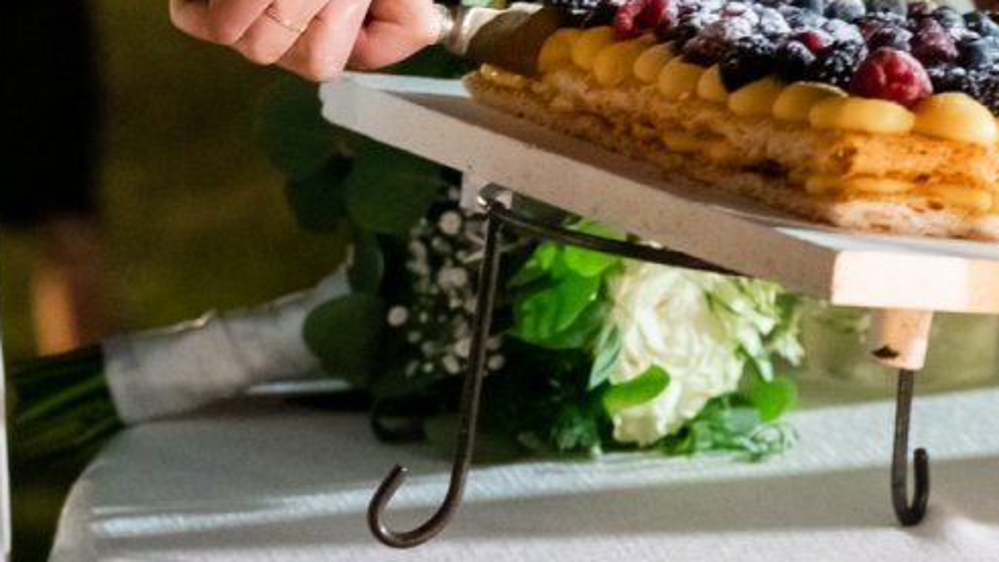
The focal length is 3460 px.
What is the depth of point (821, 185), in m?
1.169
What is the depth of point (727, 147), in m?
1.224
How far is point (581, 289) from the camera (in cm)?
133.7
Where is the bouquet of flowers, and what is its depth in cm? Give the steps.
Pixel: (425, 289)
Edge pixels: (11, 374), (796, 307)
Apparent size = sqrt((796 - 11)^2 + (374 - 307)^2) = 788 px
Physical size: about 31.2 cm
Distance = focal length * physical size / apparent size = 3460 * 31.2 / 788 = 137.0 cm
